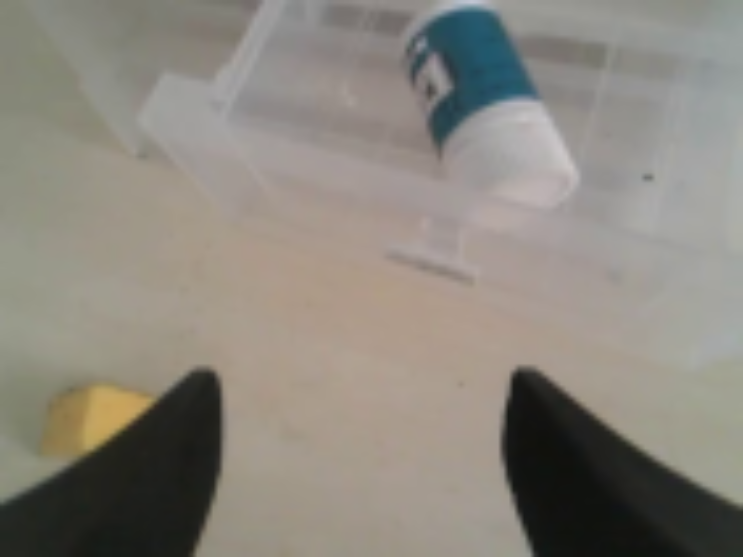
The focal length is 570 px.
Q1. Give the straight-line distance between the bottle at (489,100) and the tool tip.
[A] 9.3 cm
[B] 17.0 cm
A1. [B] 17.0 cm

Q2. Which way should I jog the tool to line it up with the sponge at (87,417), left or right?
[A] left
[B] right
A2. [A] left

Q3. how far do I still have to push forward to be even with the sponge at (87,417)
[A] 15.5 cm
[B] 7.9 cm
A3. [A] 15.5 cm

